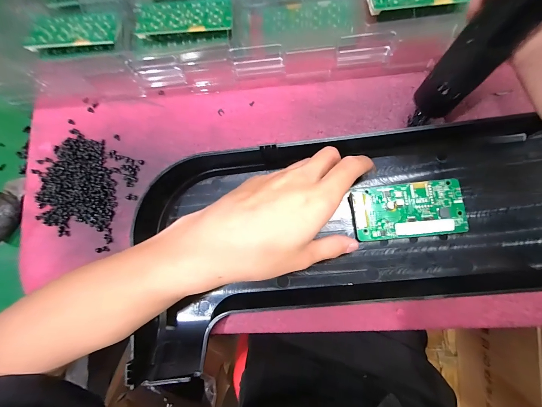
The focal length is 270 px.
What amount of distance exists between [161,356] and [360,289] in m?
0.201

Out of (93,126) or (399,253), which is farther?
(93,126)

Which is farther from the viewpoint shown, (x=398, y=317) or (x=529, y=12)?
(x=398, y=317)

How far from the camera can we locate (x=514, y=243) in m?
0.234

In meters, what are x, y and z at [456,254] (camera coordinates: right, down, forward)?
(0.165, 0.045, 0.238)

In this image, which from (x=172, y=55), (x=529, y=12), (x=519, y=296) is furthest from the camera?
(x=172, y=55)

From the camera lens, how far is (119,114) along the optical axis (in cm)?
29.8

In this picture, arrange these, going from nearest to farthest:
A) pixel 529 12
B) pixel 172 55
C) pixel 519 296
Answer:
pixel 529 12 < pixel 519 296 < pixel 172 55

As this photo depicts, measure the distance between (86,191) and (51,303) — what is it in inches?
4.64

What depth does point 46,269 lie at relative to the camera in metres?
0.275

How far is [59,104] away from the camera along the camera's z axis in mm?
290

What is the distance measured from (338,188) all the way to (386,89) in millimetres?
150

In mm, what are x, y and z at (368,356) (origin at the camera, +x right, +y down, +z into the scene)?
(137, 215, 376)

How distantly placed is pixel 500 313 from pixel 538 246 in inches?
2.63

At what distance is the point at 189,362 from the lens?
23.4cm

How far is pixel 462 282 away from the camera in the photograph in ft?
0.788

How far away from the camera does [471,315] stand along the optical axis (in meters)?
0.231

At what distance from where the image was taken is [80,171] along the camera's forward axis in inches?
11.05

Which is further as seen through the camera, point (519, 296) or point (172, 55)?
point (172, 55)

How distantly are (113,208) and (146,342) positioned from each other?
0.445 ft

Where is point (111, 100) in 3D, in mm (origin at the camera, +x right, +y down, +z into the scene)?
(-177, -114, 300)

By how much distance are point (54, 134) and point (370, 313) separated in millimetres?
373

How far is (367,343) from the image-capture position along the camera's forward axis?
15.11 inches
